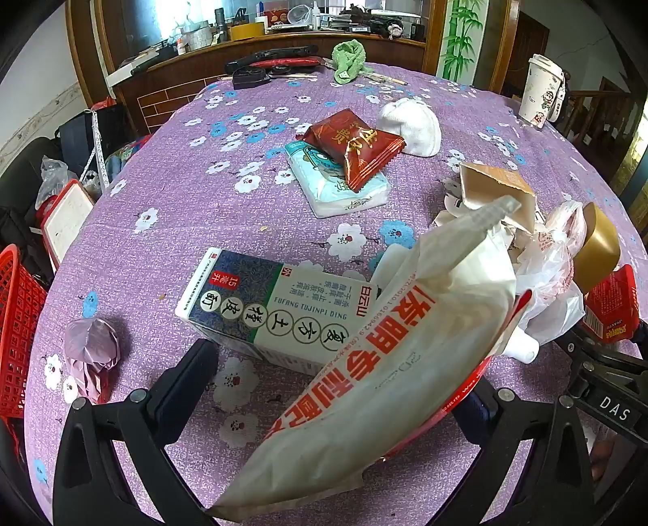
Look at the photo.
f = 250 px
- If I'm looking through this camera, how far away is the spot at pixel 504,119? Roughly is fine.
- Approx. 0.32m
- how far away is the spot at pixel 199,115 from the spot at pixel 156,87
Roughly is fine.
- Approx. 0.74m
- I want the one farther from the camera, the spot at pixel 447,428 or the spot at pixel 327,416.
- The spot at pixel 447,428
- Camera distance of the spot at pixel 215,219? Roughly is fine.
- Approx. 0.16m
